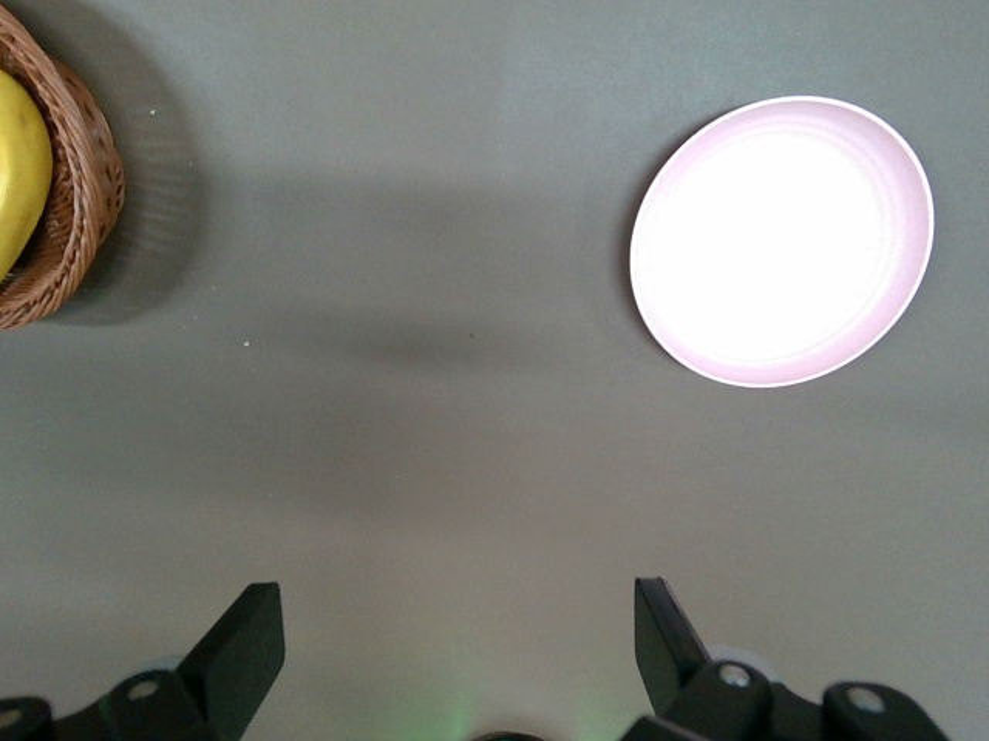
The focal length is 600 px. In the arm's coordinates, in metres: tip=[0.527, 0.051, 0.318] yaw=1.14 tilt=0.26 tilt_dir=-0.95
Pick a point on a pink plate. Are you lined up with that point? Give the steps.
Pink plate: pixel (784, 232)
Where the gripper would land: (533, 311)
Gap right in the image ≈ 0.176 m
Gap up in the image ≈ 0.061 m
Image right, in the arm's axes = (cos(yaw), sin(yaw)) = (cos(1.14), sin(1.14)) = (0.418, 0.909)
Image up, in the arm's axes = (-sin(yaw), cos(yaw)) = (-0.909, 0.418)
Move = gap right × image right + gap up × image up = 0.176 × (0.418, 0.909) + 0.061 × (-0.909, 0.418) = (0.018, 0.185) m
Target = tip + move = (0.527, 0.051) + (0.018, 0.185) = (0.545, 0.236) m
Length of the move = √(0.018² + 0.185²) = 0.186 m
Lined up (within 0.02 m)? 0.186 ≥ 0.02, so no
